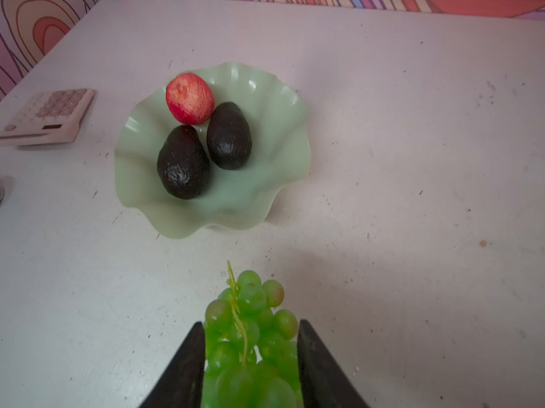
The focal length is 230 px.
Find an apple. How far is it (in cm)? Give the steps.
Pixel: (188, 94)
Edge pixels: (170, 111), (209, 88)
Size in pixels = sqrt((209 - 170)^2 + (111 - 88)^2) = 45 px
Physical size ≈ 5.5 cm
Depth = focal length * physical size / size in pixels = 230 * 5.5 / 45 = 28.1 cm
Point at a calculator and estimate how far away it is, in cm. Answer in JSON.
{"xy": [45, 122], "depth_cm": 36.8}
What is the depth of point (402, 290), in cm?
22.4
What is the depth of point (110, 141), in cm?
36.6
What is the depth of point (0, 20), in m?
0.476
